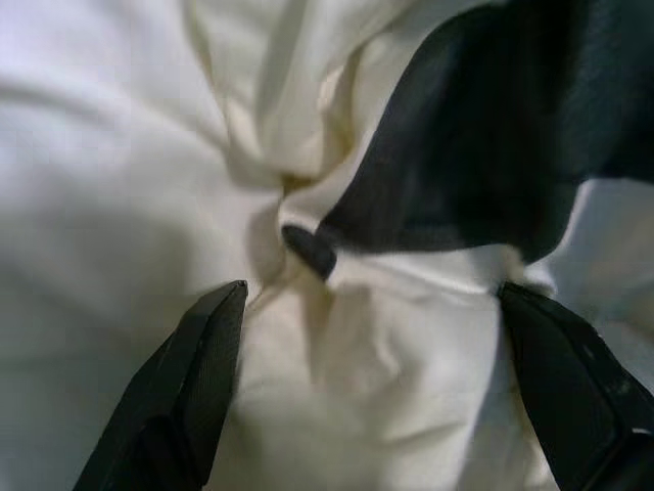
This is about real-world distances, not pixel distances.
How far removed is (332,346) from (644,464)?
0.060 meters

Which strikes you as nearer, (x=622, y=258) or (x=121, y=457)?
(x=121, y=457)

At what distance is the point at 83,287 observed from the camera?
0.094 meters

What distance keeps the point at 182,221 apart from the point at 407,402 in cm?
6.8

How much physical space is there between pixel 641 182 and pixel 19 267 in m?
0.130

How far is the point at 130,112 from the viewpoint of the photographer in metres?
0.094

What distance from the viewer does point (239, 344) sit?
101 mm

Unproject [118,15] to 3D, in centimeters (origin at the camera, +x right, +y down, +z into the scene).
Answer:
(-4.4, -4.8, 8.7)

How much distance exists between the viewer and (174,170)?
97mm

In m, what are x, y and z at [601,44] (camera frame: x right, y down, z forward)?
(0.049, -0.034, 0.072)

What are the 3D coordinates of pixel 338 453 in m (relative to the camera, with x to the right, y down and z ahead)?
(0.003, 0.048, 0.090)

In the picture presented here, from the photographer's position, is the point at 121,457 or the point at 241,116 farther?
the point at 241,116

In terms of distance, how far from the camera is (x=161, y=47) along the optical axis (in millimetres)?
93

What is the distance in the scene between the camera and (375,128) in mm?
88

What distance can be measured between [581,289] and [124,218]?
0.112 m

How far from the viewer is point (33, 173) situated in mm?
88

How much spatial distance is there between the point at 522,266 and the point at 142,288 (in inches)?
3.71

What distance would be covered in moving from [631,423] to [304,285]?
0.229 ft

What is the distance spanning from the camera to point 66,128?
0.292 ft

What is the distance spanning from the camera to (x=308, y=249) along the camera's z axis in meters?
0.101
